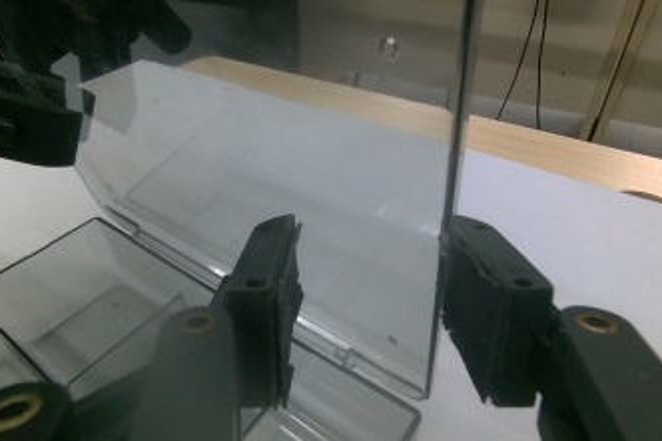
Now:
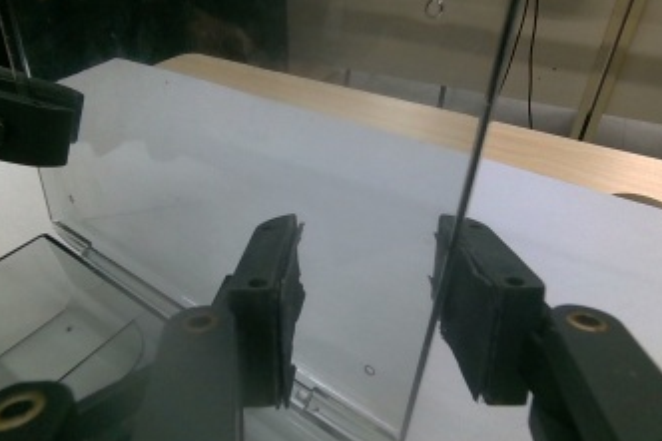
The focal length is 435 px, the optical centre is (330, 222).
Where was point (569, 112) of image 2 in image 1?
[577, 117]
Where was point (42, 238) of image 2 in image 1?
[95, 220]
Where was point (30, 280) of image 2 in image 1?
[84, 259]
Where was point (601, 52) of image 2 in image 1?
[609, 58]
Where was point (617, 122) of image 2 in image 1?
[625, 128]
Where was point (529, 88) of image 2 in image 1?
[537, 93]
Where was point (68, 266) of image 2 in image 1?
[118, 246]
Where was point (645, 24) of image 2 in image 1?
[653, 31]
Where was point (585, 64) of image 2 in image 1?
[593, 70]
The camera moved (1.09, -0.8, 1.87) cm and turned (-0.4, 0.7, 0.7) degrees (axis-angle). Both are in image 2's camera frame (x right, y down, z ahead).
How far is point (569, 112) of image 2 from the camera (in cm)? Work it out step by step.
In image 1: (577, 117)
Lens distortion: small
Without the rotation = (577, 117) rotated by (0.4, -0.7, -0.7) degrees = (569, 112)
Parallax in x = 569 − 569 = 0 px, too small to triangulate
Depth by eye ≈ 132.1 cm
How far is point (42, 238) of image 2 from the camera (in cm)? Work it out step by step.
In image 1: (95, 220)
Lens distortion: small
Without the rotation = (95, 220) rotated by (0.4, -0.7, -0.7) degrees = (88, 220)
Parallax in x = 88 − 42 = 46 px
Pixels from centre = 88 − 330 = -242 px
Depth = (focal length × move right − pixels from centre × move ahead) / parallax = (435 × 1.09 − (-242) × 1.87) / 46 = (474.15 − (-452.54)) / 46 = 926.69 / 46 = 20.1 cm
